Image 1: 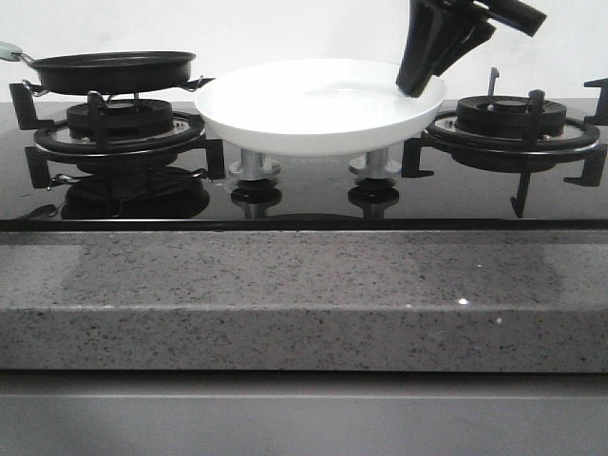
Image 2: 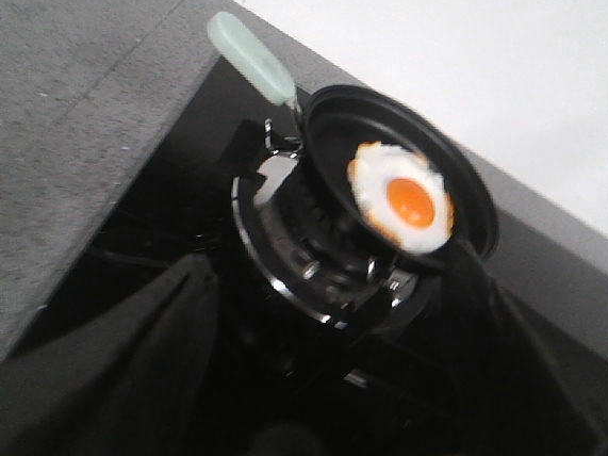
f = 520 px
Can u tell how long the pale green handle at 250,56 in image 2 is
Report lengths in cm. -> 6.7 centimeters
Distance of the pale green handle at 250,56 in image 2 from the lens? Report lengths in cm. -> 30.8 centimeters
